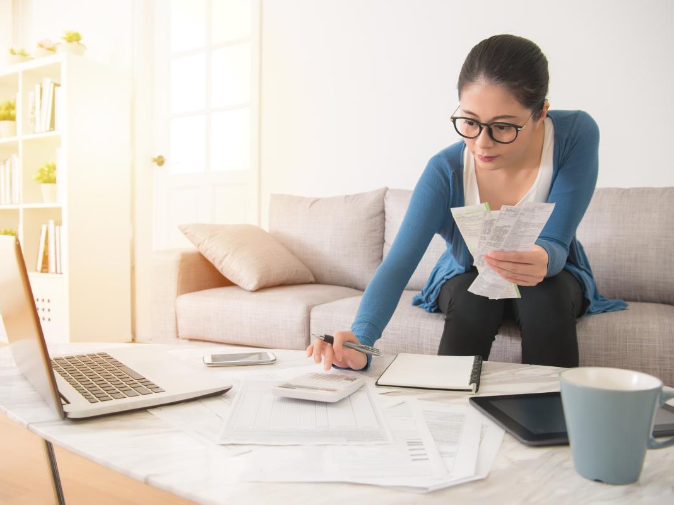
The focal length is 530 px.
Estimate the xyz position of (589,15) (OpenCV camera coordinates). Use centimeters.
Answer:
(100, -94, 213)

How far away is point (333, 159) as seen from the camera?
2.75 m

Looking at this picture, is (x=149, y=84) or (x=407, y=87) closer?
(x=407, y=87)

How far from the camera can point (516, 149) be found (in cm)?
115

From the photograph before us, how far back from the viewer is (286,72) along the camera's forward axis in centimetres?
288

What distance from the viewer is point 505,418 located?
66 centimetres

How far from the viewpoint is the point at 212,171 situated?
10.2ft

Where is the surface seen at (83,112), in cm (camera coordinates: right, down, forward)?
(-140, -77, 292)

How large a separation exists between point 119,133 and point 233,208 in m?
0.84

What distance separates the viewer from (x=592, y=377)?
0.51 m

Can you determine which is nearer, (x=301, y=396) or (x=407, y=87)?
(x=301, y=396)

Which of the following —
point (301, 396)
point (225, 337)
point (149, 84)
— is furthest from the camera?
point (149, 84)

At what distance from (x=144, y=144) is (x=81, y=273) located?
902 millimetres

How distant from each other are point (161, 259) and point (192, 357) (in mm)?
1235

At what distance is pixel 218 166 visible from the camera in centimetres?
314

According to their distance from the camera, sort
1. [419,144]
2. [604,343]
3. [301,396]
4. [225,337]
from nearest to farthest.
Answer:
[301,396] → [604,343] → [225,337] → [419,144]

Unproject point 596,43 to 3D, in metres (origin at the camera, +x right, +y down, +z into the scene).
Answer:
(1.03, -0.83, 2.12)

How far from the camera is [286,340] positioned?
186cm

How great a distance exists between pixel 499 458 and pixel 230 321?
1499mm

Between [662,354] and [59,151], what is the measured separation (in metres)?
2.92

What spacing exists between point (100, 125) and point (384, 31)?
5.50 ft

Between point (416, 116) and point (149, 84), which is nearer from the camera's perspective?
point (416, 116)

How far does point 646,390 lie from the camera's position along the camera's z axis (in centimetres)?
47
